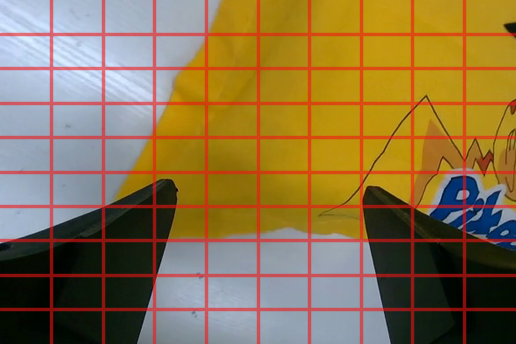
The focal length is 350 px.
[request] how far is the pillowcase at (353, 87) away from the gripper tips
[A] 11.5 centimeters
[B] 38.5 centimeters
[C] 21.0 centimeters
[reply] [C] 21.0 centimeters
